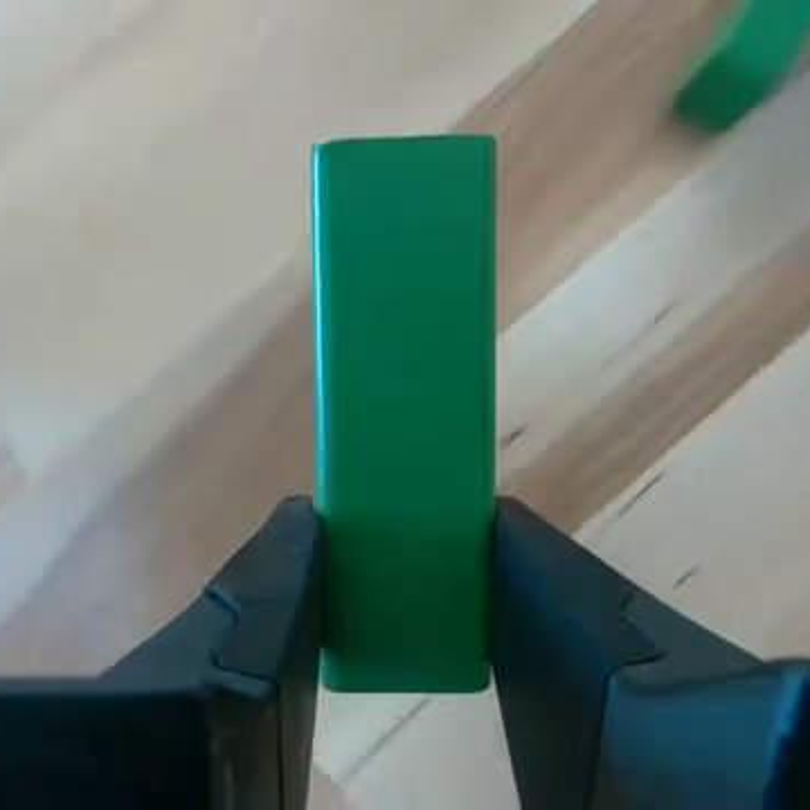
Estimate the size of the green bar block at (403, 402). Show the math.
Physical size: about 6.9 cm
Edges: (403, 140), (403, 691)
Size in the image = 691 - 140 = 551 px
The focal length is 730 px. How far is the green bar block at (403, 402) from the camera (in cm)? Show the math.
Distance from the camera = focal length * physical size / size in the image = 730 * 6.9 / 551 = 9.1 cm
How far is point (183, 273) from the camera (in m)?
0.165
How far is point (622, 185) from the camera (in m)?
0.165
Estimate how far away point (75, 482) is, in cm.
16.4
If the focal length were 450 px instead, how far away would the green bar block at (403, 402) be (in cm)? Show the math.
Distance from the camera = focal length * physical size / size in the image = 450 * 6.9 / 551 = 5.6 cm
